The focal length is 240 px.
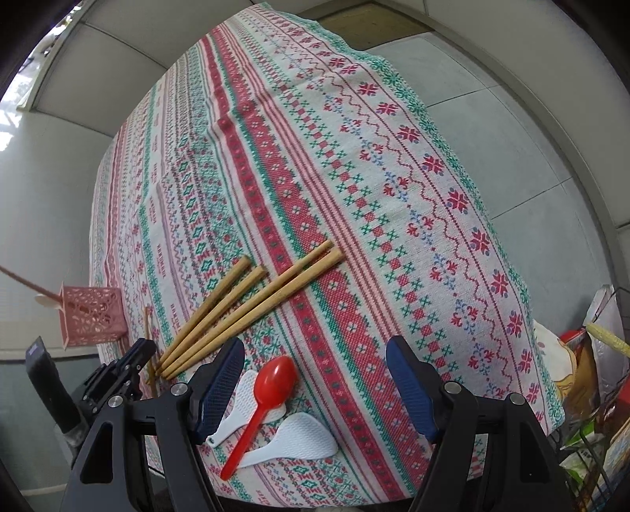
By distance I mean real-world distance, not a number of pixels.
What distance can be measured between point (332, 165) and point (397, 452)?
21.0 cm

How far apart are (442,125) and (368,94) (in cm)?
40.5

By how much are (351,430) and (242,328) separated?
4.42 inches

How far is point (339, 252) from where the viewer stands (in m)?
0.15

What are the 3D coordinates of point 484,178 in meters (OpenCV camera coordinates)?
(0.343, -0.201, 0.380)

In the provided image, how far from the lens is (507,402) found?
60 mm

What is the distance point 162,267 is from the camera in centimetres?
22.8

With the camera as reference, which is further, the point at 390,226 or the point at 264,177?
the point at 264,177

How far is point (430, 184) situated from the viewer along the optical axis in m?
0.13

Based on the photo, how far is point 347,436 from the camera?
148 mm

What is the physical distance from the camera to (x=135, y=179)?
29.0 cm

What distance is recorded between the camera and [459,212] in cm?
12.8

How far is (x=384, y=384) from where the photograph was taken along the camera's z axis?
0.14 metres

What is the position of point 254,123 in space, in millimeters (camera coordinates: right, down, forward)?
(-58, -142, 187)

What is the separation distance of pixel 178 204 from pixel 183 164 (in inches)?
1.88

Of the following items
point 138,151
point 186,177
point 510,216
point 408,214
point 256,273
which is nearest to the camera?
point 408,214

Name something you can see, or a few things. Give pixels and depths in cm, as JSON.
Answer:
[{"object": "red spoon", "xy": [268, 397], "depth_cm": 15.6}]

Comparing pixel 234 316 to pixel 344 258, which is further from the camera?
pixel 234 316
